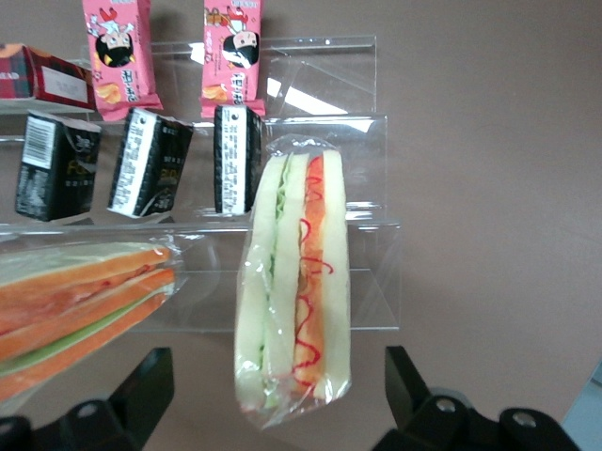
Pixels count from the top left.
### What planar nudge makes the fingers point straight at the small black packet at pixel (55, 185) (cm)? A rough figure will do.
Pointing the fingers straight at the small black packet at pixel (55, 185) calls for a shift of 17 cm left and 7 cm up.

### How far ahead, along the approach direction, is the small black packet at pixel (55, 185) from the gripper fingers (cm)? A rough figure will do.
The fingertips would draw level with the small black packet at pixel (55, 185) after a forward move of 11 cm.

